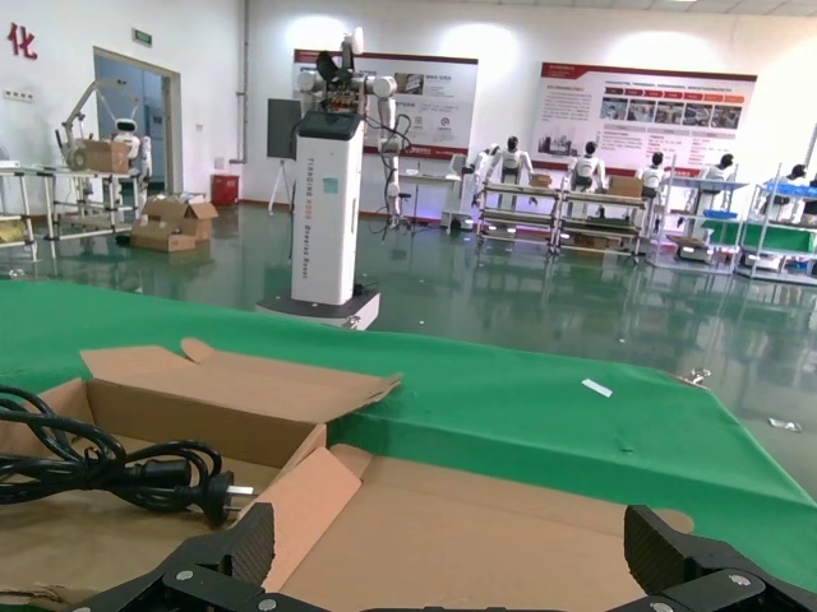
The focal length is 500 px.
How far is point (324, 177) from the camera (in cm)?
244.2
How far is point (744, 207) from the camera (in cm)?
566.8
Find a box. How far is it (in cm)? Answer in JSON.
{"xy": [622, 185], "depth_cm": 582.0}
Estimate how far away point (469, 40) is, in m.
6.14
